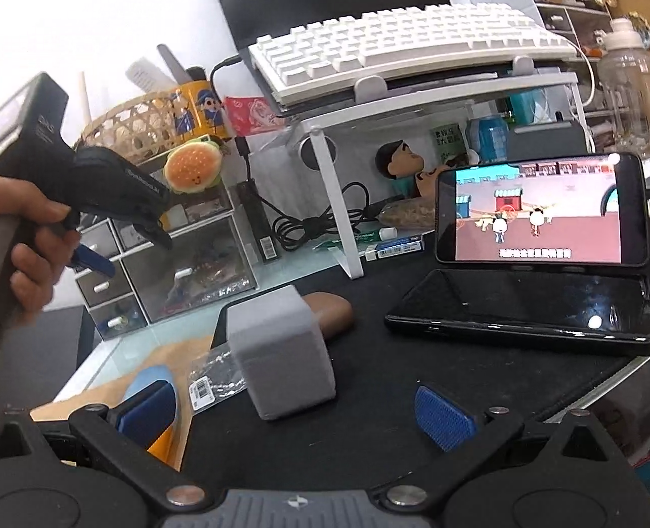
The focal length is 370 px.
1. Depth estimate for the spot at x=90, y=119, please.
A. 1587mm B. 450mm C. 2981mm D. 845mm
B. 450mm
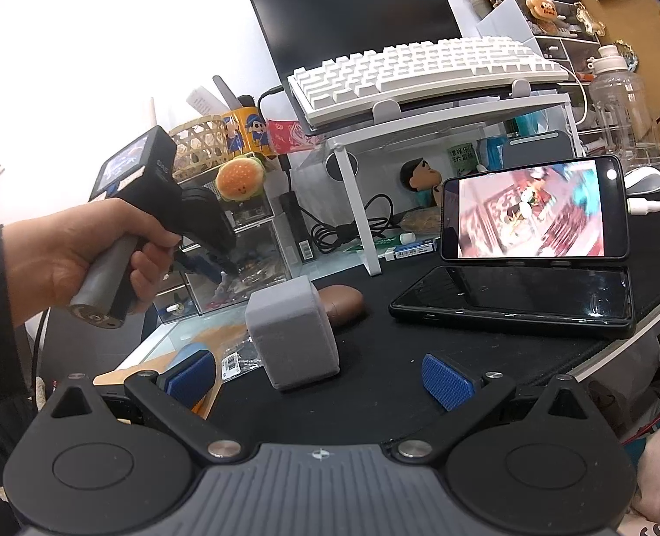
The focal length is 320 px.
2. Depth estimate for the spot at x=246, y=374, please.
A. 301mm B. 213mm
B. 213mm
